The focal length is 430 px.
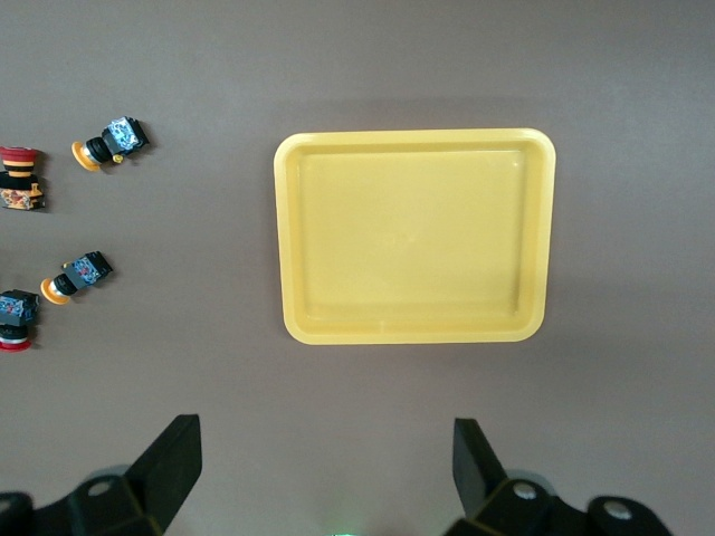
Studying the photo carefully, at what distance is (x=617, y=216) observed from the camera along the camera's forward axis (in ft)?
1.77

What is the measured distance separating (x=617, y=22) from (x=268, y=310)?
54.7 cm

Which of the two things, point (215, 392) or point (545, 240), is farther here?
point (215, 392)

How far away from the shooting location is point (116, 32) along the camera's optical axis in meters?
0.51

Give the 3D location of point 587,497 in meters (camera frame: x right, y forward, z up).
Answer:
(0.334, 0.630, -0.336)

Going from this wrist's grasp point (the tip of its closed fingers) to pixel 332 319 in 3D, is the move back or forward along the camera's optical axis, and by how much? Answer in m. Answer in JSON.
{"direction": "forward", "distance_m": 0.412}

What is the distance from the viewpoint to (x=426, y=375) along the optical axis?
1.953 feet

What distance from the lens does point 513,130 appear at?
0.50 m

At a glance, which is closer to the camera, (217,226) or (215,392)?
(217,226)

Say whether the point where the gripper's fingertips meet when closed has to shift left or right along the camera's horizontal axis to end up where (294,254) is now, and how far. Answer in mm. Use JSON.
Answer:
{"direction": "left", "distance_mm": 73}

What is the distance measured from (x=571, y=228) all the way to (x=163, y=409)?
0.61 meters

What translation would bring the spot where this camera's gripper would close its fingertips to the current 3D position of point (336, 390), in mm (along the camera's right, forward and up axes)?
(-22, 440, -109)

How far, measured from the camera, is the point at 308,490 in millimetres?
642

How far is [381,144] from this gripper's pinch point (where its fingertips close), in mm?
414

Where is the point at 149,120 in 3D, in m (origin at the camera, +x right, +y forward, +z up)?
(-0.262, 0.532, 0.186)

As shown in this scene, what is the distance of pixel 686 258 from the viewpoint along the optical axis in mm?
550

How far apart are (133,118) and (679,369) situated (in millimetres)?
787

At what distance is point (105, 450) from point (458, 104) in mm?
693

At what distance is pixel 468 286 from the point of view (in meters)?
0.56

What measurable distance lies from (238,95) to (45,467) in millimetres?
619

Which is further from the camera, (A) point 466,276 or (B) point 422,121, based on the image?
(A) point 466,276

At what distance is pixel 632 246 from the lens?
0.55 meters

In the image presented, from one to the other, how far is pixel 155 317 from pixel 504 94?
535 millimetres

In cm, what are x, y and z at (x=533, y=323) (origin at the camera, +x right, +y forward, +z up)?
(21.9, 54.7, -6.8)

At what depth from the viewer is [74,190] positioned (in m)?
0.56
